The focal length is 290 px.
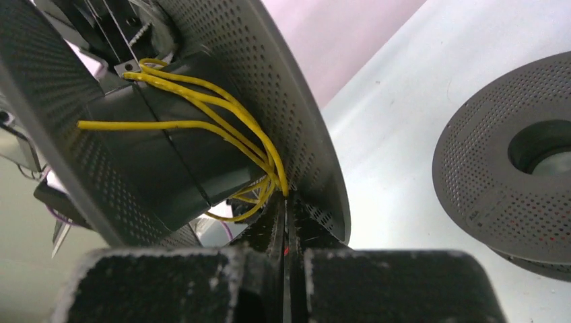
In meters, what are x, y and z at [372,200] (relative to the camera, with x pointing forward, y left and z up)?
(0.460, -0.135, -0.061)

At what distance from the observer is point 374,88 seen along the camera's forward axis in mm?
589

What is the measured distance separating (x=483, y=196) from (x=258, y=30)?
0.269 m

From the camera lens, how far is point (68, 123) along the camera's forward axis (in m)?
0.112

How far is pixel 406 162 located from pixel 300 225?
1.276 feet

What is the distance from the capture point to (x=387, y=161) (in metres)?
0.472

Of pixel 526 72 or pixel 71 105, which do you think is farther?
pixel 526 72

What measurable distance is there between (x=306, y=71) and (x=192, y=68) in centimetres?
59.2

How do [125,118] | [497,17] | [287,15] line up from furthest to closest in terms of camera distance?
[287,15]
[497,17]
[125,118]

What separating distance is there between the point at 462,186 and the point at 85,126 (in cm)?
31.4

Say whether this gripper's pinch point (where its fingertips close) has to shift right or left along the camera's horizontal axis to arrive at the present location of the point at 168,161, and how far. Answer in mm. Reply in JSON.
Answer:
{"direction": "left", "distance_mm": 63}

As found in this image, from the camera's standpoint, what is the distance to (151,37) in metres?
0.208

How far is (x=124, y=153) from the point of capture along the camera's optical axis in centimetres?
14.4

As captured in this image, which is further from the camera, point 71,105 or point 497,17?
point 497,17

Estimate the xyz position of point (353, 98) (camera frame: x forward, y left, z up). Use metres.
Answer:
(0.630, -0.142, 0.140)

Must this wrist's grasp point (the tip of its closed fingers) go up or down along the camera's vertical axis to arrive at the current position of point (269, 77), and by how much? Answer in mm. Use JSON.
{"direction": "up", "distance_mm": 50}

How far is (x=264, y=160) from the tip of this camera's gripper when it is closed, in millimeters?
26

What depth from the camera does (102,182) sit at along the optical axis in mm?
116

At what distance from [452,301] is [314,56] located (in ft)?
2.360

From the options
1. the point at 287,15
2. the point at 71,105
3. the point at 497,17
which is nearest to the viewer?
the point at 71,105

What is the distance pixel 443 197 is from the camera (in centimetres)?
30.0

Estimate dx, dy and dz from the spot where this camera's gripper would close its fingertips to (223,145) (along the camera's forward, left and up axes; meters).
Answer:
(0.013, 0.036, 0.027)

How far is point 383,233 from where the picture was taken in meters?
0.415

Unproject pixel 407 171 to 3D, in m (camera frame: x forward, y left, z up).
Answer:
(0.432, -0.178, -0.013)

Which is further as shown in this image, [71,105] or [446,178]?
[446,178]

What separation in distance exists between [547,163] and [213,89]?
34.0 centimetres

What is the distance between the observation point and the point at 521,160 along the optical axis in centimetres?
28.3
